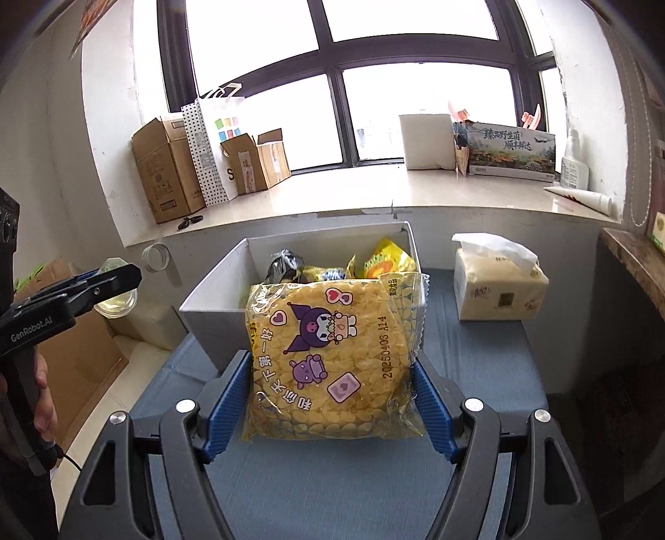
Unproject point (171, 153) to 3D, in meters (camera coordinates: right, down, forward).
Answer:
(-0.523, -0.451, 0.652)

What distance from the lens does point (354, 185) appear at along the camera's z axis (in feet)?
2.006

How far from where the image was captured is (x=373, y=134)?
84.3 cm

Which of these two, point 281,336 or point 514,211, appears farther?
point 514,211

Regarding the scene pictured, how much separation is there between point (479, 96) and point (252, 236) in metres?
0.947

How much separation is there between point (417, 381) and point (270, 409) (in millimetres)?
64

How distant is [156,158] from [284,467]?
975 millimetres

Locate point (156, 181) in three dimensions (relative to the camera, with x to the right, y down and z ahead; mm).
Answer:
(-630, -393, 731)

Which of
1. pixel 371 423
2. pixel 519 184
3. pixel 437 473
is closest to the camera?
pixel 371 423

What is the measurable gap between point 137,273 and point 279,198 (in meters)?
0.541

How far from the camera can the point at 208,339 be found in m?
0.303

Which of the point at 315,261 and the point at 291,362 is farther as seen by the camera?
the point at 315,261

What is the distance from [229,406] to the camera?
0.081 m

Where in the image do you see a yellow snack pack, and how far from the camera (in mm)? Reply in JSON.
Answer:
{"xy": [328, 361], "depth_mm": 107}

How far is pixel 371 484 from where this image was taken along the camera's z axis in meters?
0.189

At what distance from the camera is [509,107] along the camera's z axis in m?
0.596

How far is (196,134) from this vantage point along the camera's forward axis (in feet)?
2.196

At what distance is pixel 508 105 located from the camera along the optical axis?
594 millimetres
